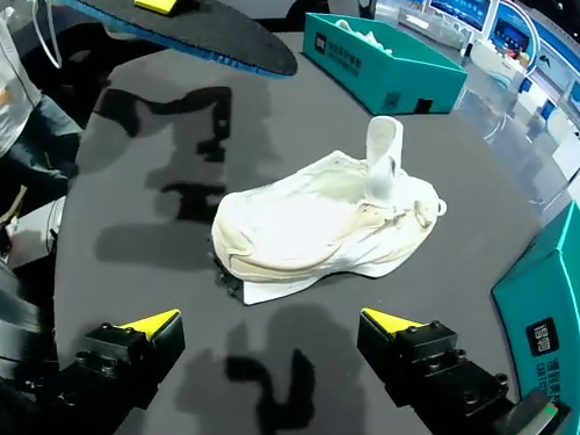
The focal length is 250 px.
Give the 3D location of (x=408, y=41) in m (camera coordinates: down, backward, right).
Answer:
(-0.537, -0.543, 0.376)

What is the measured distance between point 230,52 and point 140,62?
0.836m

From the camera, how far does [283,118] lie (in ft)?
1.405

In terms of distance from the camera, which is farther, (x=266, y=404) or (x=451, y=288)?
(x=451, y=288)

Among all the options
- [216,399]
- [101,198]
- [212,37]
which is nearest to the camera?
[212,37]

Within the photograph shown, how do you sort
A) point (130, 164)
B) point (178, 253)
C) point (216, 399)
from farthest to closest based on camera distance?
point (130, 164)
point (178, 253)
point (216, 399)

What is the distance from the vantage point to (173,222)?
295 mm

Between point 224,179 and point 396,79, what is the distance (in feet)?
1.244

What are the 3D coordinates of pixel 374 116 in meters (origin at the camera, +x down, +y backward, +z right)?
(-0.212, -0.467, 0.180)

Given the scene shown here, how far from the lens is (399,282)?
277mm

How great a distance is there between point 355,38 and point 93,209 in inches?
23.23

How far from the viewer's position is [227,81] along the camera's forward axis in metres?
0.503

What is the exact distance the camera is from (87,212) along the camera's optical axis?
0.288 m

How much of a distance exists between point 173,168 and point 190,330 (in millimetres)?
242

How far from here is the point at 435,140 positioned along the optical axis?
451 millimetres

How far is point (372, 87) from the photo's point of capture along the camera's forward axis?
435 mm

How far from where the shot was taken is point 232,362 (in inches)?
8.44

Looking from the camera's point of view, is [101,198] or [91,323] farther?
[101,198]

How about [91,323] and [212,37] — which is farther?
[91,323]

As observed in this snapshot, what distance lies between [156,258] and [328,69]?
1.902ft

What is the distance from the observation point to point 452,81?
0.438 m

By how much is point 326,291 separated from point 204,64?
65.8 centimetres

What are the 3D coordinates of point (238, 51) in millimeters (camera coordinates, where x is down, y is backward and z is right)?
(-91, -110, -26)
